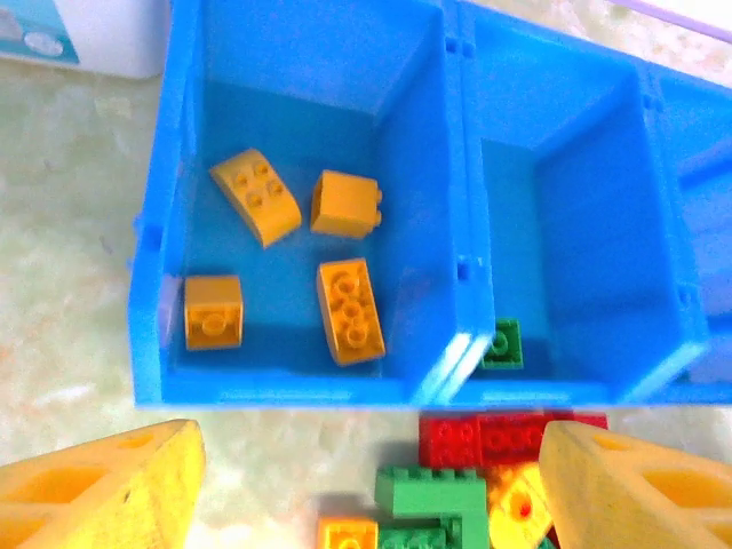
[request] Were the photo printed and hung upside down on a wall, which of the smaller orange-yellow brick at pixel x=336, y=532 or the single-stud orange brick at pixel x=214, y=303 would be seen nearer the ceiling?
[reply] the smaller orange-yellow brick
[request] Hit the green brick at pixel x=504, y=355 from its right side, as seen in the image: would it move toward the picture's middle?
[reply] yes
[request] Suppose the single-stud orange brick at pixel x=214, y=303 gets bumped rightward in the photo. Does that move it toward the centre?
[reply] yes
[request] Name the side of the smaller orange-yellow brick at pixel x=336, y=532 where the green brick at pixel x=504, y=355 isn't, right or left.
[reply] left
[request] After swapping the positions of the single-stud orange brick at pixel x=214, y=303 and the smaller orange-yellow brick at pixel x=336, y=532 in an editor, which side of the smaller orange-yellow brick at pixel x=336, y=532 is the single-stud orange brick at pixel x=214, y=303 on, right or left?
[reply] right
